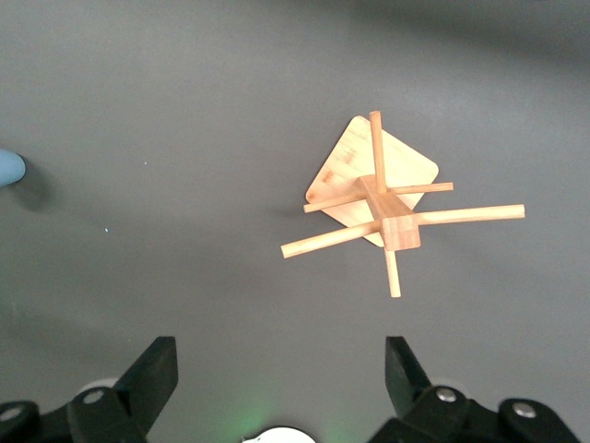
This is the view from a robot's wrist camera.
Query: which of point 79,387 and point 550,184 does the camera see from farther away
Answer in a sentence.
Result: Point 79,387 is the more distant one.
Query: Taking depth into account, what's the distance between point 296,46 and point 79,403? Tell me briefly.
Result: Roughly 56.5 centimetres in a straight line.
Query: Of point 296,46 and point 312,247, which has the smaller depth? Answer in a sentence.
Result: Point 312,247 is in front.
Query: Which lies at the greater depth: point 79,403 or point 299,296? Answer in a sentence.
Result: My answer is point 299,296.
Query: In three-dimensional space, how far apart are point 418,395 and point 79,387? Tell me briefly.
Result: roughly 84.0 centimetres
